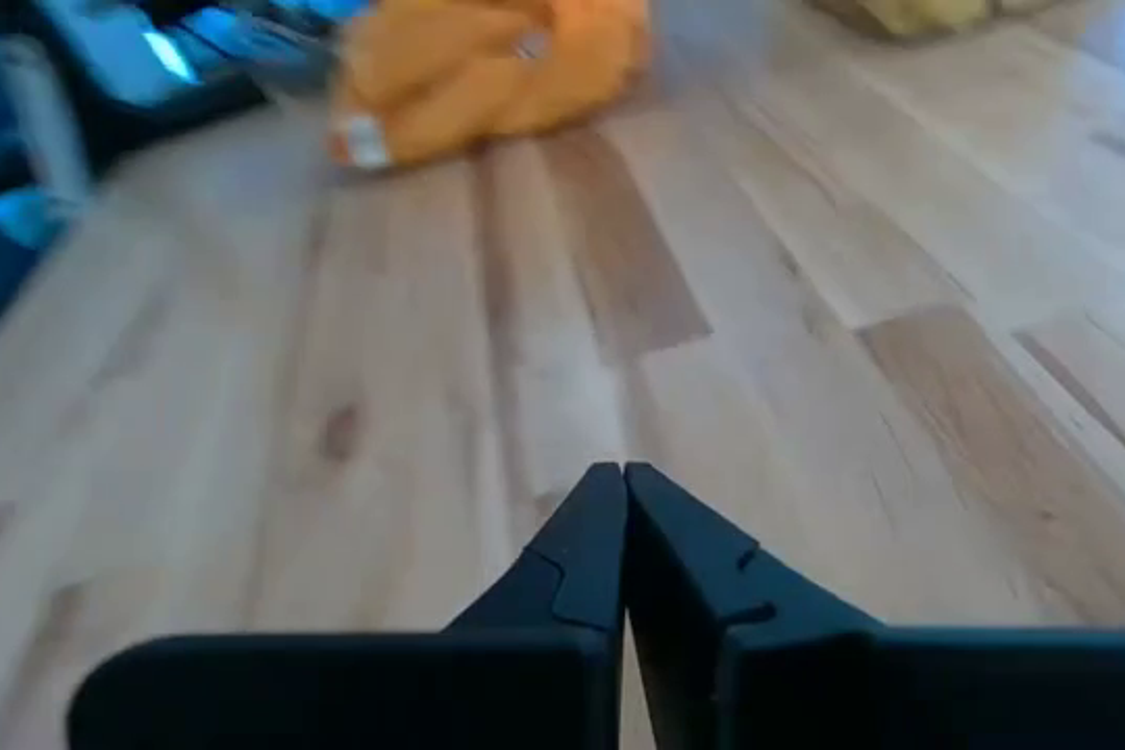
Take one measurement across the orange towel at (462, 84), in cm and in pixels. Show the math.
True size ≈ 17.8 cm
Endpoints: (336, 84), (626, 84)
Apparent size = 626 - 336 = 290 px
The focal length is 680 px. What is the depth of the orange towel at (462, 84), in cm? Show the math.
Distance = focal length * true size / apparent size = 680 * 17.8 / 290 = 41.7 cm
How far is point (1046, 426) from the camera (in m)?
0.197
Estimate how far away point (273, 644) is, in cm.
3.5
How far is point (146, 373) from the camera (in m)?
0.344
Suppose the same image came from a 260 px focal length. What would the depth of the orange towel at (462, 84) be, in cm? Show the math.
Distance = focal length * true size / apparent size = 260 * 17.8 / 290 = 16.0 cm
